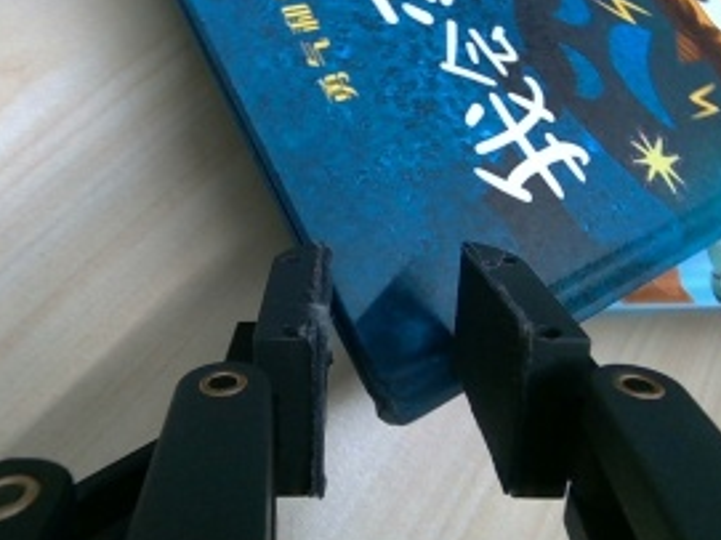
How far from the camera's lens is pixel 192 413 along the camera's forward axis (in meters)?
0.063

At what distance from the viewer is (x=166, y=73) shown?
15.5 centimetres

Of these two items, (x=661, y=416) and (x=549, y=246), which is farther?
(x=549, y=246)

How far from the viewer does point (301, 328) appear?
0.074 meters

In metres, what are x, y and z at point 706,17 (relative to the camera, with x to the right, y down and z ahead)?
(0.122, -0.090, 0.204)

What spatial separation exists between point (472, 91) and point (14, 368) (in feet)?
0.422

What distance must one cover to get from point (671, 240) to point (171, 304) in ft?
0.423

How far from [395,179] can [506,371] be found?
5.9 centimetres

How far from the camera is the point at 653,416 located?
0.212 feet

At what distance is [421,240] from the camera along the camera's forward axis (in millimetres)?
121

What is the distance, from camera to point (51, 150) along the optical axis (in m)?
0.137

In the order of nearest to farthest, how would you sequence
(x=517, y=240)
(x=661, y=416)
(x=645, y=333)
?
1. (x=661, y=416)
2. (x=517, y=240)
3. (x=645, y=333)

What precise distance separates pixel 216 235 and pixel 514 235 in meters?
0.073

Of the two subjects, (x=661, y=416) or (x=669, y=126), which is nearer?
(x=661, y=416)

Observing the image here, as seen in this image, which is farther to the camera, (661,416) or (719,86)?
(719,86)

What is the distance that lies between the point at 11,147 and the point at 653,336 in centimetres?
19.3

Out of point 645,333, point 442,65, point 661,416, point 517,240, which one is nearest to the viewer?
point 661,416

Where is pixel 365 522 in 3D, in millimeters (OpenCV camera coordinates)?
(1, 59, 137)

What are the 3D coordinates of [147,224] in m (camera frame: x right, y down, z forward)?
(-0.052, -0.011, 0.140)

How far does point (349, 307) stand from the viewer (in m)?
0.105

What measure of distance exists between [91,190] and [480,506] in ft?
0.410

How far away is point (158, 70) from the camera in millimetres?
154

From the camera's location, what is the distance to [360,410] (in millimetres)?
146
